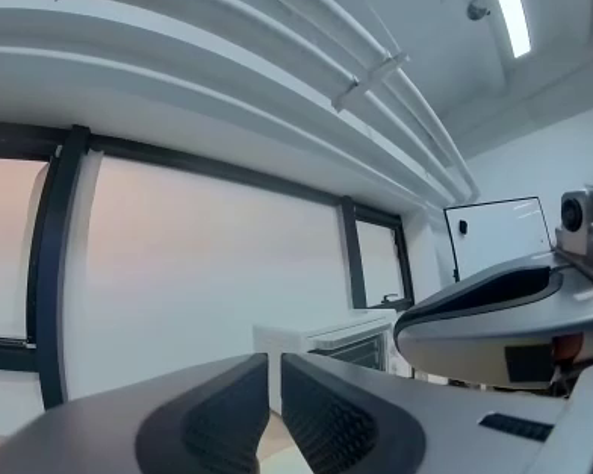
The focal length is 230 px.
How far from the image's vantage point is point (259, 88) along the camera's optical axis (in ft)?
3.071

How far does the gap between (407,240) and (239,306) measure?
5.932ft

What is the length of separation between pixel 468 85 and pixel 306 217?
113.90 inches

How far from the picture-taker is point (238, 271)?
3.528 ft

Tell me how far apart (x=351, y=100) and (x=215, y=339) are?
4.248 feet

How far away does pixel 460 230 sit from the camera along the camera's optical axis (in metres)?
1.851

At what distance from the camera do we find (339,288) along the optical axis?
4.986 ft

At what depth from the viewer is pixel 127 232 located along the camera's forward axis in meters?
0.791

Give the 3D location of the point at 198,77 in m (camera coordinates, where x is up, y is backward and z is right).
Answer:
(0.674, -0.794, -0.398)

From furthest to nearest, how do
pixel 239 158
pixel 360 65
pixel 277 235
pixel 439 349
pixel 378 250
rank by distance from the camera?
pixel 378 250
pixel 277 235
pixel 239 158
pixel 360 65
pixel 439 349

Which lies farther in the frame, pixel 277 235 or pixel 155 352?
pixel 277 235

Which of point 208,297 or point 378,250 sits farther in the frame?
point 378,250

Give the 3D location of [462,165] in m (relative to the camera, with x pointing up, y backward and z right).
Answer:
(0.621, -1.735, 1.453)

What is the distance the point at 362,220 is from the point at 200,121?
1.401 meters

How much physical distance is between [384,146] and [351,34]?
0.933 metres

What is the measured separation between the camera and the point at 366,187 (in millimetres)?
1571

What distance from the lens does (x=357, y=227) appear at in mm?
1754

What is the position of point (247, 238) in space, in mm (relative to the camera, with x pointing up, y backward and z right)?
(-8, -1156, -254)

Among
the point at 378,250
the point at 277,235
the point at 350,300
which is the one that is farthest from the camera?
the point at 378,250

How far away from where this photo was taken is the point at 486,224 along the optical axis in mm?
1811

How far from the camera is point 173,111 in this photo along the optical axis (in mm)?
718

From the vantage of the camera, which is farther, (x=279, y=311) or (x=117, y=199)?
(x=279, y=311)

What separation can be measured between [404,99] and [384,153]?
0.542 m
